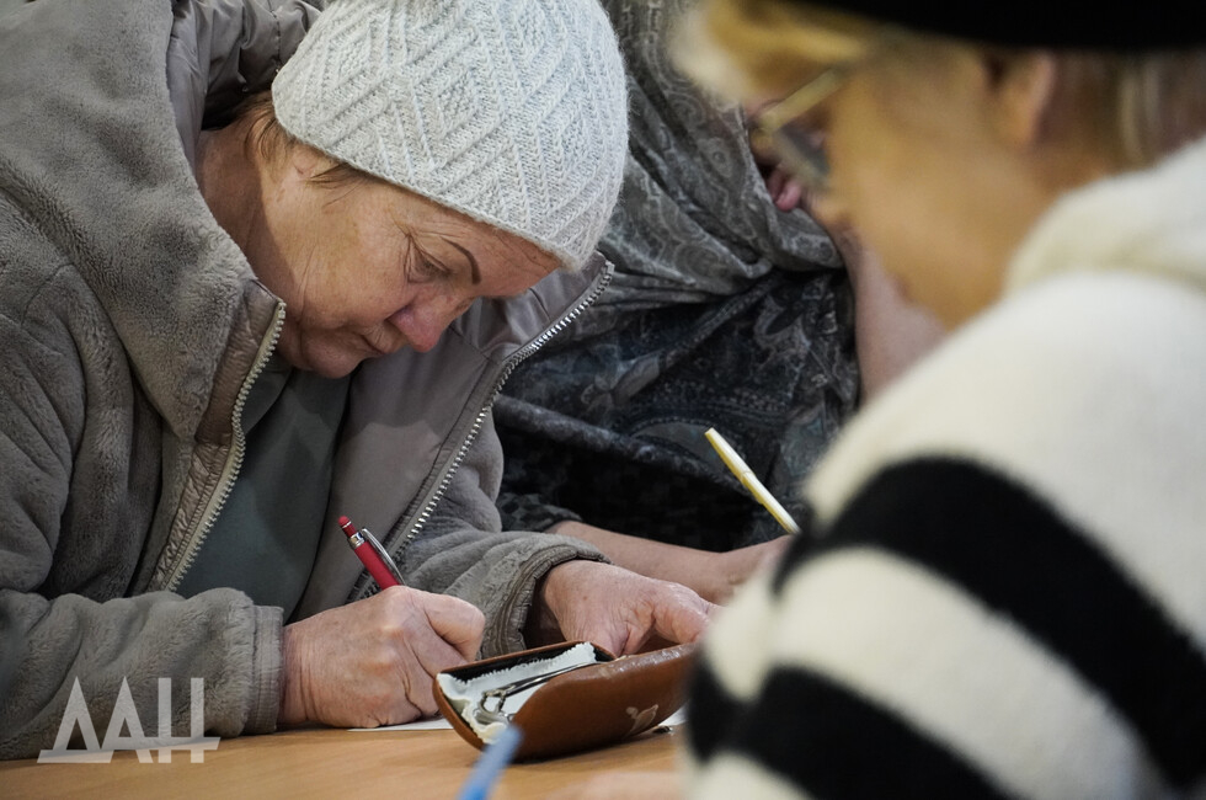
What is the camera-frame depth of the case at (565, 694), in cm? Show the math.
Opposite edges: (436, 701), (696, 650)
Real size across the line of sight ~ 16.1 cm
Apparent size = sqrt((696 - 436)**2 + (701 - 650)**2) = 265 px
Focal length ~ 5860 px
Distance = focal length * real size / apparent size = 5860 * 16.1 / 265 = 356.0 cm
